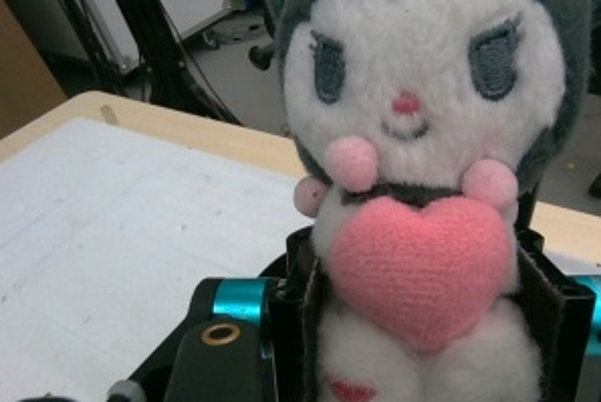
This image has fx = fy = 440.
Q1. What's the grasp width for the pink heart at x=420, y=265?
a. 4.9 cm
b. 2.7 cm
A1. b

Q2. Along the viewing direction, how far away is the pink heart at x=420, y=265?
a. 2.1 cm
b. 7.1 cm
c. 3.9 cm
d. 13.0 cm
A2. b

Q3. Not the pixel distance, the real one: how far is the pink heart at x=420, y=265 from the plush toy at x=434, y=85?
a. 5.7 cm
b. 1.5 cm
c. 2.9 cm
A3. c

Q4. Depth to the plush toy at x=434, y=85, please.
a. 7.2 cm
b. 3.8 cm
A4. a

